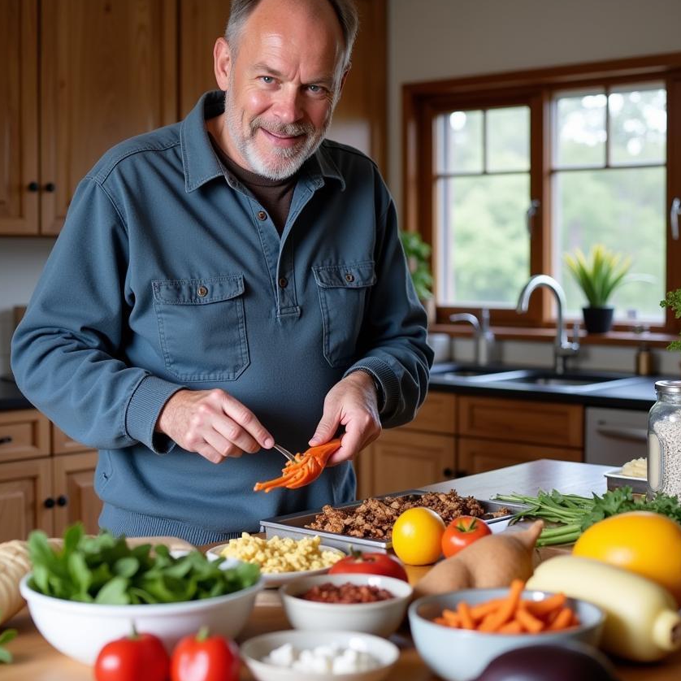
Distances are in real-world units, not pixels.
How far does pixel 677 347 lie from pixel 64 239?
111 cm

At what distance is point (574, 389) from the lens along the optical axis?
3.99m

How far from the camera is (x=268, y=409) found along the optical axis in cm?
208

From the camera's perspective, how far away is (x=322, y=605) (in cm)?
125

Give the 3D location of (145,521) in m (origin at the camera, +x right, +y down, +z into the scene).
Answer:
(-0.35, 0.32, 2.03)

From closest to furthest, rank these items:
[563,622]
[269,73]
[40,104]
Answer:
[563,622] < [269,73] < [40,104]

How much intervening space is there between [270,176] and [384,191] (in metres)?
0.37

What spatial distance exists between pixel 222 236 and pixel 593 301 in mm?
2828

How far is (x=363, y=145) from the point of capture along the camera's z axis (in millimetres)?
5070

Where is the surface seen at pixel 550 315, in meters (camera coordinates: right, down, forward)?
(0.91, -0.11, 4.88)

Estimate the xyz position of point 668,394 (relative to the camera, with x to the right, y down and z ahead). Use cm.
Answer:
(56, 9, 193)

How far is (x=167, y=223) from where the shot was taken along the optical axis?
2.08 m

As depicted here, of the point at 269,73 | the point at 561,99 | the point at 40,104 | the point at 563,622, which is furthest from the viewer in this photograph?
the point at 561,99

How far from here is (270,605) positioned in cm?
148

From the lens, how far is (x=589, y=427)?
12.8 feet

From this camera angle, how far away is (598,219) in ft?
15.6

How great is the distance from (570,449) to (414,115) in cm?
193

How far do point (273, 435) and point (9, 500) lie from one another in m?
1.83

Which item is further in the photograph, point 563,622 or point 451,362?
point 451,362

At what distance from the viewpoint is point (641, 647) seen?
1.25 metres

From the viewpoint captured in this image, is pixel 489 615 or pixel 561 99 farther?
pixel 561 99

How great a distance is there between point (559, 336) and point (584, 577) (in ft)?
11.0

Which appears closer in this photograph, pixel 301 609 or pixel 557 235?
pixel 301 609
